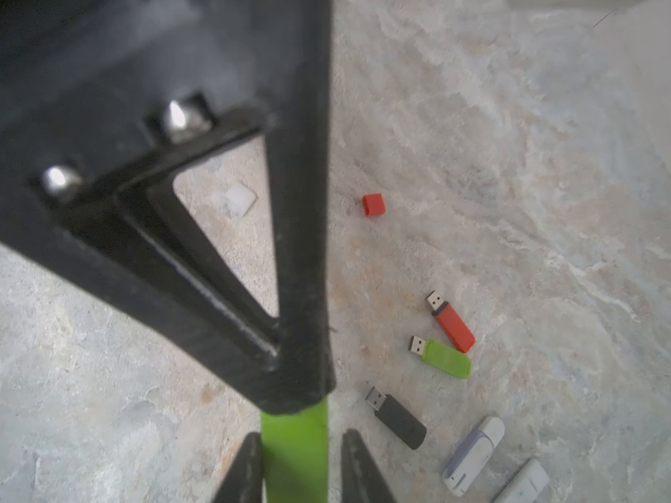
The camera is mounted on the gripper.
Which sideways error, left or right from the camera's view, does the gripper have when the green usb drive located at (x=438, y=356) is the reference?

left

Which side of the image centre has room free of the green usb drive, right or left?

left

